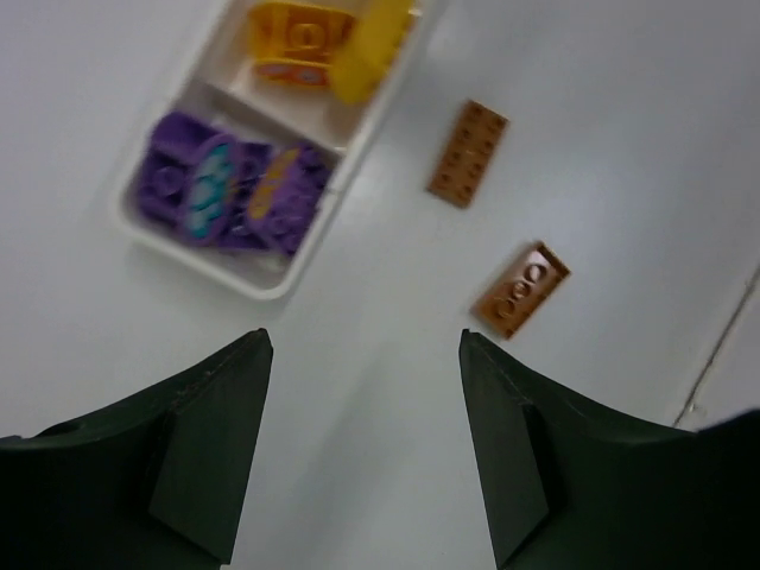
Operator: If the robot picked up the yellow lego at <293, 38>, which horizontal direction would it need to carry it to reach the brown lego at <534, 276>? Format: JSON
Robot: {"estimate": "right"}
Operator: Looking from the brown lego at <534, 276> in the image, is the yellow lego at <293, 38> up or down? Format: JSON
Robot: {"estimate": "up"}
